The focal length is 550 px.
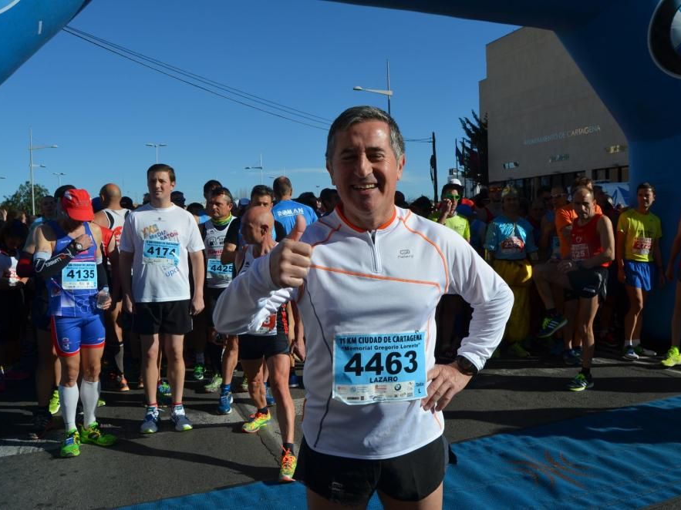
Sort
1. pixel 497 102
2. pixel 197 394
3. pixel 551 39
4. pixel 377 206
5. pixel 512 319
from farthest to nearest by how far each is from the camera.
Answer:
1. pixel 497 102
2. pixel 551 39
3. pixel 512 319
4. pixel 197 394
5. pixel 377 206

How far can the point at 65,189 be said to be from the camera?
17.6 feet

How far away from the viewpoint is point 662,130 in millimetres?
6404

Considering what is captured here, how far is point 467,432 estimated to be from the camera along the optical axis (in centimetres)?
435

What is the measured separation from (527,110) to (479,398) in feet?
97.5

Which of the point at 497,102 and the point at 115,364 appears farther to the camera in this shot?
the point at 497,102

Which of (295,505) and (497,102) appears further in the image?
(497,102)

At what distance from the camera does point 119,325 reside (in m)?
6.06

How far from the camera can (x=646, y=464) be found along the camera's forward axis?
365 cm

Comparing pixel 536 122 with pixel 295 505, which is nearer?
pixel 295 505

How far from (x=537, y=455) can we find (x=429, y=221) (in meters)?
2.61

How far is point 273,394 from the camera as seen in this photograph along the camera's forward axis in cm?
379

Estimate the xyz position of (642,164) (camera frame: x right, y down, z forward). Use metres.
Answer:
(3.77, -1.13, 6.77)

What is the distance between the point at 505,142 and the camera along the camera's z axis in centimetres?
3388

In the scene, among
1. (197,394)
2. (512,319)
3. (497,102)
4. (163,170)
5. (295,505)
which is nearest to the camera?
(295,505)

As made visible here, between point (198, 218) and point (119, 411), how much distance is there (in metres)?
2.98

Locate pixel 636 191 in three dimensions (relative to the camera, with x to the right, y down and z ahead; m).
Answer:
(3.64, -0.78, 6.68)

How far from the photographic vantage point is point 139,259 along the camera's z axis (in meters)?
4.59

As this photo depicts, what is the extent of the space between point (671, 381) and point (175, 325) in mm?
4792

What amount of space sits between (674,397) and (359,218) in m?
4.56

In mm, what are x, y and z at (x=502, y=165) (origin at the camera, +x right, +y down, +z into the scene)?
(10179, -5642, 34346)

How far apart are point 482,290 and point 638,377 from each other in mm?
4698

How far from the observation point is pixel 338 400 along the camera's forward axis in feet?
5.76
